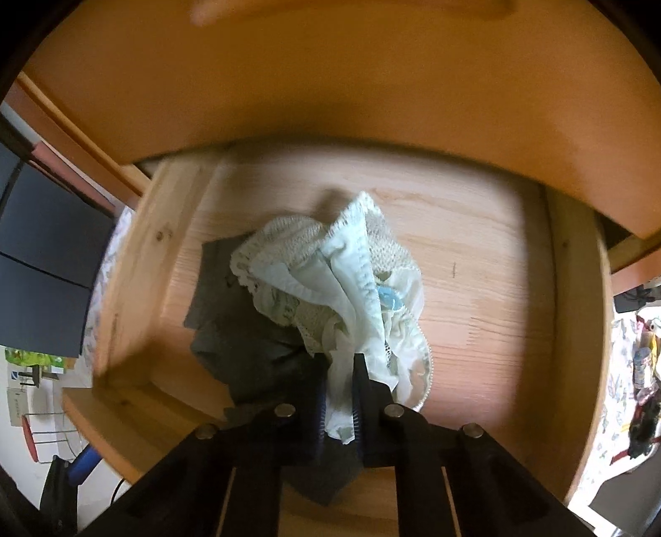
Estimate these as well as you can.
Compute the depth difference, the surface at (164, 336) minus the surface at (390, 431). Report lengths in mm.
roughly 117 mm
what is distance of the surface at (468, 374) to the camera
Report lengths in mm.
roughly 146 mm
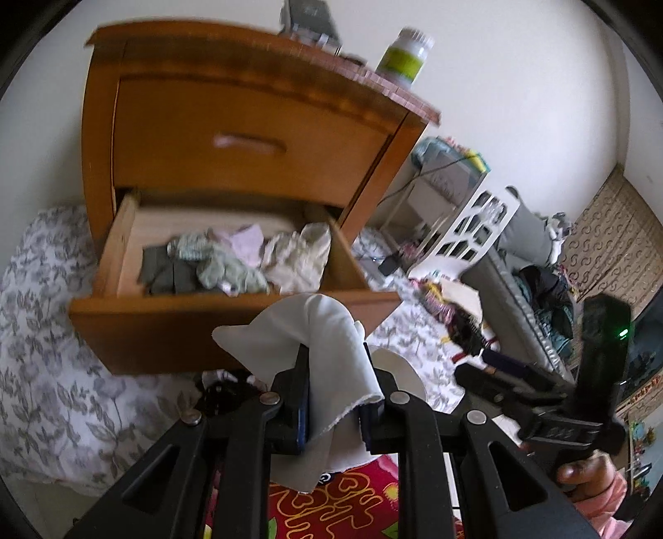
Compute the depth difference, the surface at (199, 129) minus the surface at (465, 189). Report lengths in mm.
roughly -445 mm
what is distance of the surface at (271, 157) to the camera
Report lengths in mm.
roughly 299 mm
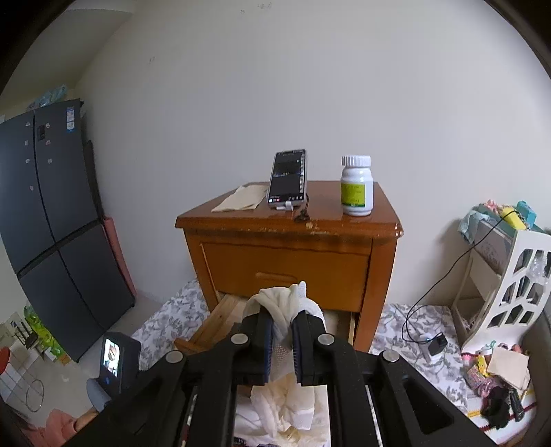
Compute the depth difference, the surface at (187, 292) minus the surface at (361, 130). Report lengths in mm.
roughly 394 mm
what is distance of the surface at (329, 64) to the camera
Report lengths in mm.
roughly 487 mm
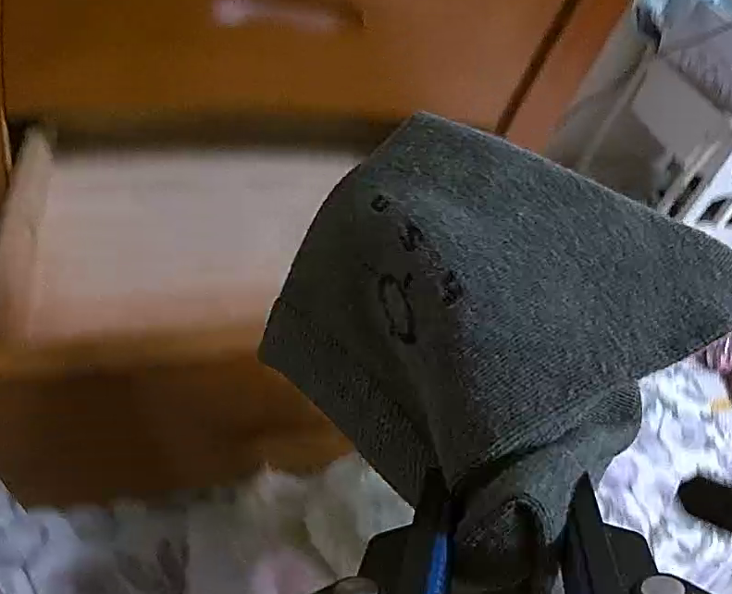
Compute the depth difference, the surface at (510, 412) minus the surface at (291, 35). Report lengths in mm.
roughly -233 mm
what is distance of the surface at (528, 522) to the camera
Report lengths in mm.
roughly 94 mm
